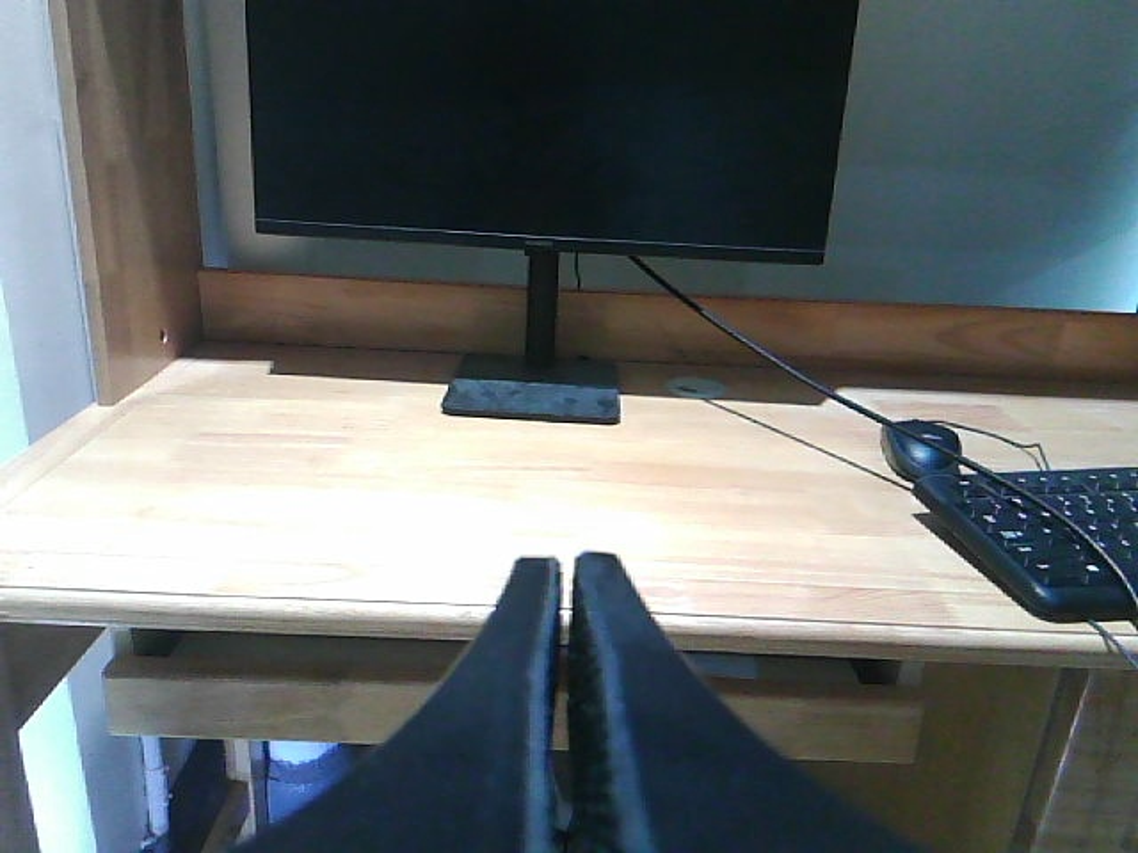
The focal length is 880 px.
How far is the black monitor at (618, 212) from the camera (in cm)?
80.2
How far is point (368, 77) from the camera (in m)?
0.772
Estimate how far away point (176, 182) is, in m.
0.891
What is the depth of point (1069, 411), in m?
0.949
